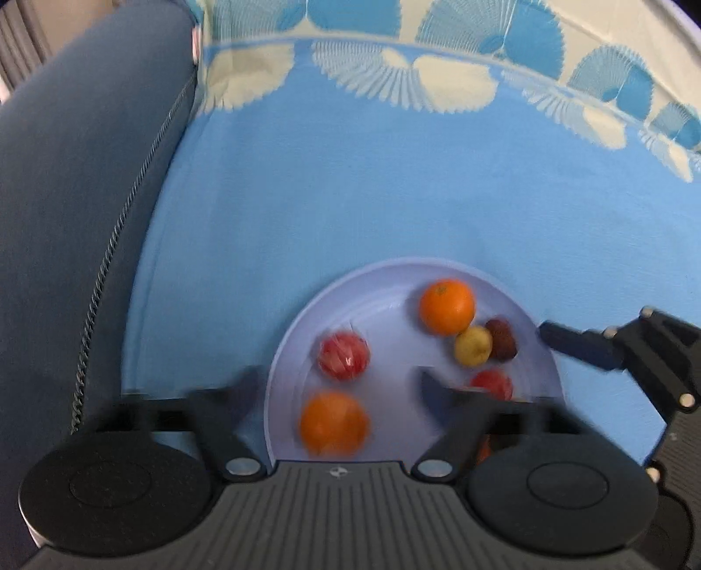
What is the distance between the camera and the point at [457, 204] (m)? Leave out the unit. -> 0.275
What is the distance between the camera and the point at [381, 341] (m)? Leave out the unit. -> 0.211
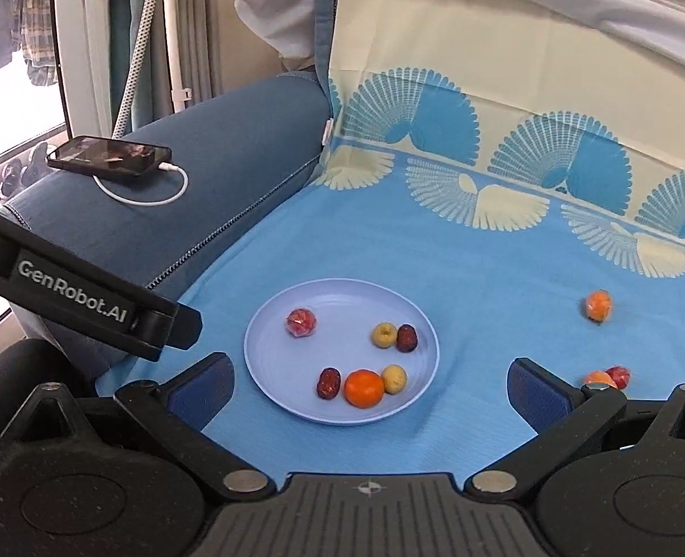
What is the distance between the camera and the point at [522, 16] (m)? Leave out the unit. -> 0.574
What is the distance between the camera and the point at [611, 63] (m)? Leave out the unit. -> 0.543
